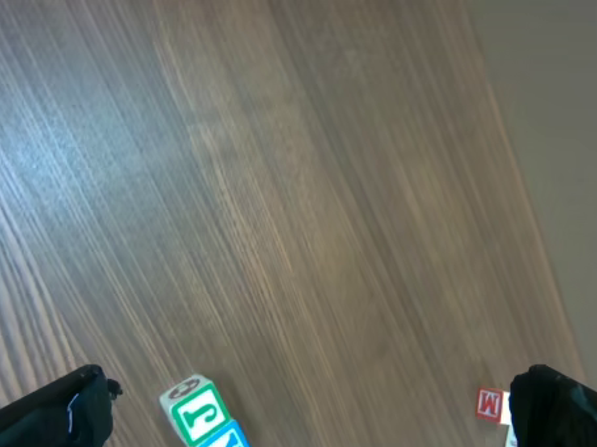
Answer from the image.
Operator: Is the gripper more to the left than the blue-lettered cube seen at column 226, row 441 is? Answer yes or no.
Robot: No
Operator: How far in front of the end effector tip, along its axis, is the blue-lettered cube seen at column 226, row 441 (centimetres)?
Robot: Approx. 11.2 cm
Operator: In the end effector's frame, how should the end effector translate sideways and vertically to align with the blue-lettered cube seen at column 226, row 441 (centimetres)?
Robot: Left by 5.7 cm; down by 16.0 cm
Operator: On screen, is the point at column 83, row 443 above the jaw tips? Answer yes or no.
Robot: No
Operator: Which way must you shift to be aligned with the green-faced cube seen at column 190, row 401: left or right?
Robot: Left
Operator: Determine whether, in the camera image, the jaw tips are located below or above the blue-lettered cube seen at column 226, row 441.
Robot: Above
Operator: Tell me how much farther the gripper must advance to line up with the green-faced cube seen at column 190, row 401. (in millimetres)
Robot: Approx. 116 mm
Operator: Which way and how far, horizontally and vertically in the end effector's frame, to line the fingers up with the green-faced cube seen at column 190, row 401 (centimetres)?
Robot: Left by 7.7 cm; down by 13.1 cm
